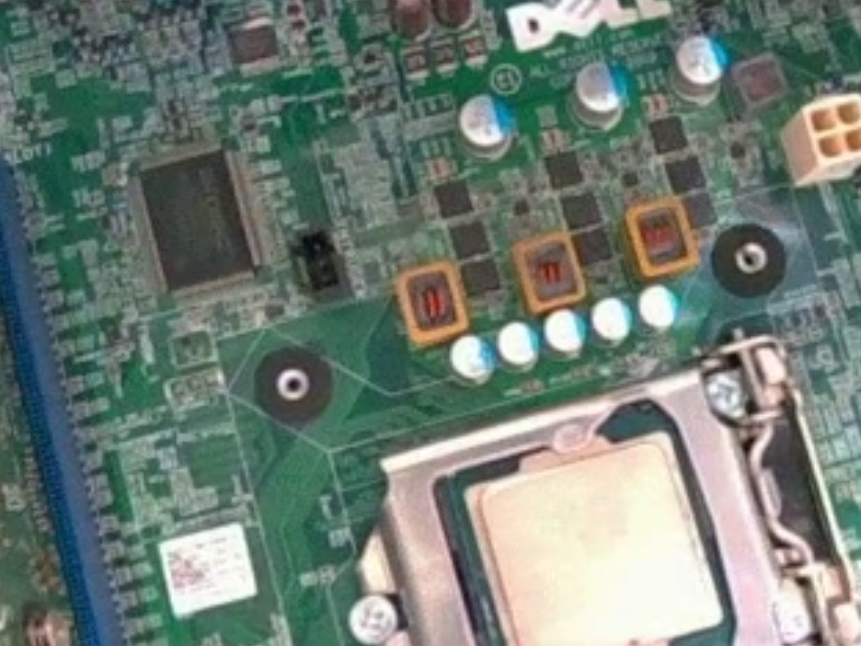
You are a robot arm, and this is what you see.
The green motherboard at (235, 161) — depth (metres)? Approximately 0.173 m
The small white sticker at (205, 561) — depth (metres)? Approximately 0.167 m
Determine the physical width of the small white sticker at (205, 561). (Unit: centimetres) Approximately 1.3 cm
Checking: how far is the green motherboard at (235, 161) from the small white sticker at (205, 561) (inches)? Approximately 2.5 in
